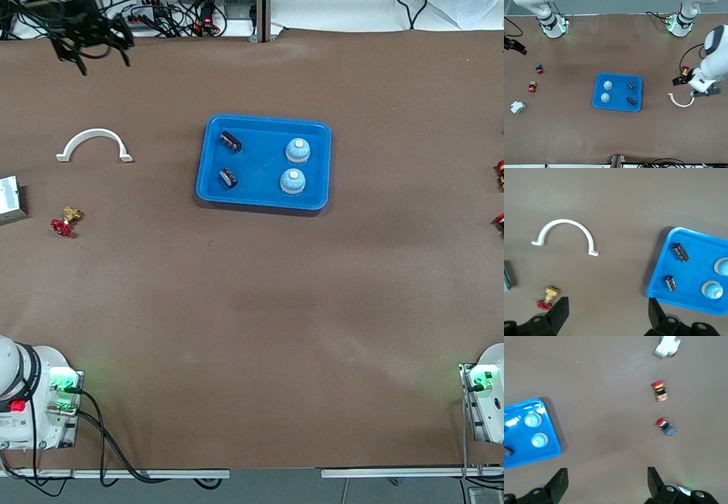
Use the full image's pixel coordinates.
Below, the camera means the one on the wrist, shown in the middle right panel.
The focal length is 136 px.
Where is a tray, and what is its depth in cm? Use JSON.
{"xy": [694, 272], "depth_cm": 48.2}
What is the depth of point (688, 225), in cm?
43.7
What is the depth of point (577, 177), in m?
0.384
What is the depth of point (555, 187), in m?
0.387
